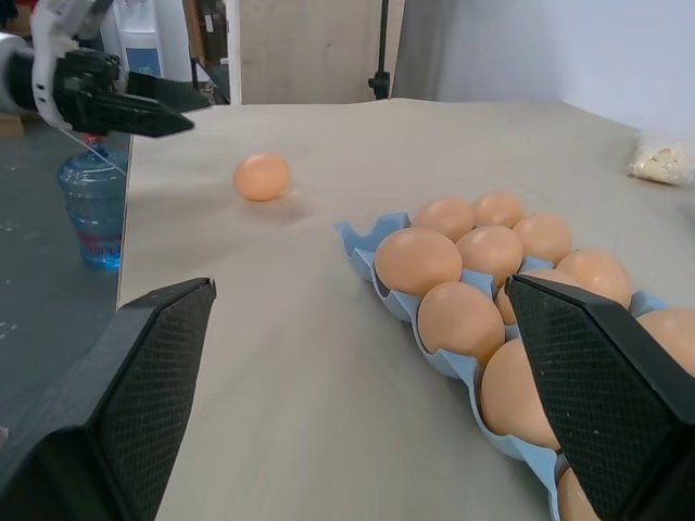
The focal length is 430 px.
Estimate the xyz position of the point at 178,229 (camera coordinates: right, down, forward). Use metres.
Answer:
(-0.125, -0.023, 0.331)

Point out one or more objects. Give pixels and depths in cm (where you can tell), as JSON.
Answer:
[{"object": "blue water bottle", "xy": [95, 206]}, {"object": "egg", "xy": [262, 176], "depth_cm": 37.2}]

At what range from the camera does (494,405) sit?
17.3 cm

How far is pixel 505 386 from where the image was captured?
6.82 inches

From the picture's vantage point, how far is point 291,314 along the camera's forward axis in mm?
258

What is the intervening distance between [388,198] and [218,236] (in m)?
0.166

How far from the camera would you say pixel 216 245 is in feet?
1.041

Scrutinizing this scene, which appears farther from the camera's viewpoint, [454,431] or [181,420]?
[454,431]

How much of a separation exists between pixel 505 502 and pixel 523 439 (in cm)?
2.9

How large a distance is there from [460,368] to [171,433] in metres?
0.141

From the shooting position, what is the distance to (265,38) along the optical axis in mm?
1000

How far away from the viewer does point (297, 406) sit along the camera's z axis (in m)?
0.203

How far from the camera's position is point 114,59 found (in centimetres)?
32.6

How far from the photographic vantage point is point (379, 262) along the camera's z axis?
0.803 feet

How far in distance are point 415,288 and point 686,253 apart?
0.290 m

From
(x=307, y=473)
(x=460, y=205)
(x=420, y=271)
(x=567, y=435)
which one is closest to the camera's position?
(x=567, y=435)

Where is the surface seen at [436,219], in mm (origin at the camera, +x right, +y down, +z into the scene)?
(65, -27, 293)
